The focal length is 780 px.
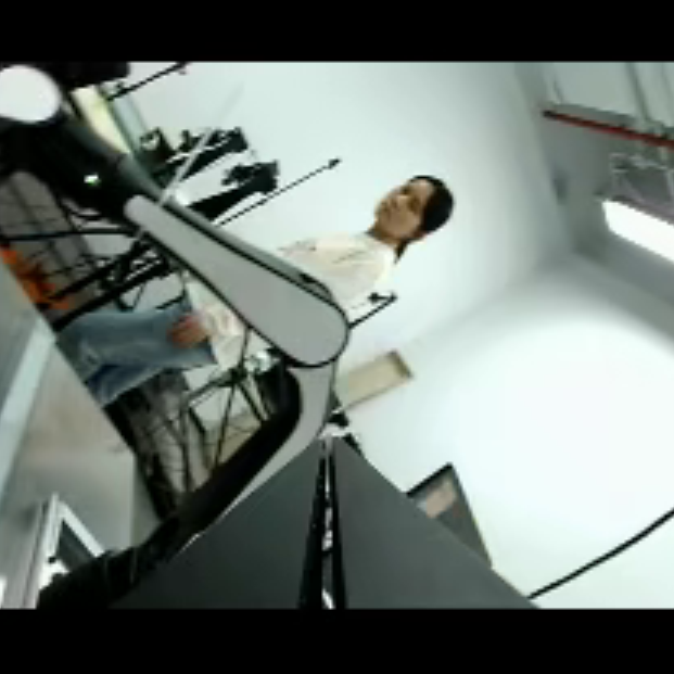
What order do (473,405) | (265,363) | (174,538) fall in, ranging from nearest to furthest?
(174,538) → (265,363) → (473,405)

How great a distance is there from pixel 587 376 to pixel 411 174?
1.690 meters

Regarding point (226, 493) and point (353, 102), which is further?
point (353, 102)

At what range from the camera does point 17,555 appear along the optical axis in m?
0.742

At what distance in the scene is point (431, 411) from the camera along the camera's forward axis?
4706 mm

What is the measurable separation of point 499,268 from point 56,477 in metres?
4.886

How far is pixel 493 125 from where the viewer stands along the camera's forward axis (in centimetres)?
511.3

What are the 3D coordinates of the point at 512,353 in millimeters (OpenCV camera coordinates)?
(1098, 102, 4904)

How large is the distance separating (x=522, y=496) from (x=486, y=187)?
2265mm

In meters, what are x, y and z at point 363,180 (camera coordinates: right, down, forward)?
(0.165, -0.990, 4.966)

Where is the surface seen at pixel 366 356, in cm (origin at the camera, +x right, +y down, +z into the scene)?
(20.2, 13.5, 541.1)

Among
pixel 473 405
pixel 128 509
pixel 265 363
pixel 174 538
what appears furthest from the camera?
pixel 473 405

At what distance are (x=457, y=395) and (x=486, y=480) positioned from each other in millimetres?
785

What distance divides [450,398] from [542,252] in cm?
150.3

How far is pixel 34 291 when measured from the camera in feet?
8.902

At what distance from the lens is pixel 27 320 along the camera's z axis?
42.22 inches

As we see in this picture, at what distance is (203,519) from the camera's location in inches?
27.42

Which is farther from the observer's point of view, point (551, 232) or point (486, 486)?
point (551, 232)

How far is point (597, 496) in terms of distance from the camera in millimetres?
3714

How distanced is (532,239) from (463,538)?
13.334 feet

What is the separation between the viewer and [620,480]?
3.739m

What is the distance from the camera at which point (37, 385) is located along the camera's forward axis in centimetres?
99.4
